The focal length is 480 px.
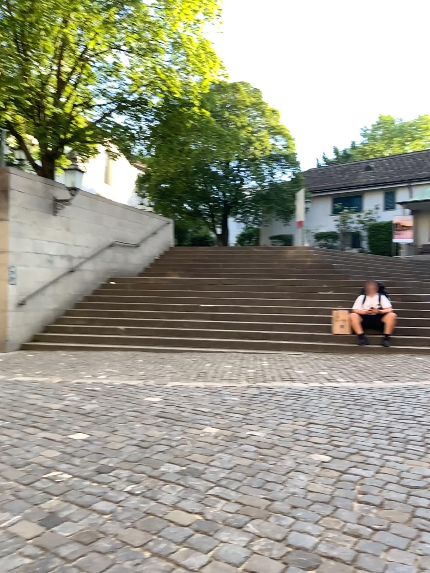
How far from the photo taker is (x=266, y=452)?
3.55 metres

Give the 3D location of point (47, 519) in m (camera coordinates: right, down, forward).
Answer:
(-0.90, 1.29, 2.57)

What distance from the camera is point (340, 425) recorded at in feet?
13.8

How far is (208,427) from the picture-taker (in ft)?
13.8

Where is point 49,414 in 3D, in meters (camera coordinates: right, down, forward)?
(-1.64, 1.33, 4.73)

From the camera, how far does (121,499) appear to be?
9.14 ft

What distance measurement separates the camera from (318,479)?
3027 mm

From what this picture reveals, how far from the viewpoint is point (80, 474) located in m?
3.16

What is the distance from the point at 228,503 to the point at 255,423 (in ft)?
5.49

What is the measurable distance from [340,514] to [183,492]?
2.98 feet

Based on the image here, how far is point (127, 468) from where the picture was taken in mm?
3254

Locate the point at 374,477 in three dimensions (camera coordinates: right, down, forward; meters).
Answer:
(1.02, 1.25, 3.04)

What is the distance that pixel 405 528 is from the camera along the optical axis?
7.89ft

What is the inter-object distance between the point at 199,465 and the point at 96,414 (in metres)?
1.76

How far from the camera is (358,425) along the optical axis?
4.20m
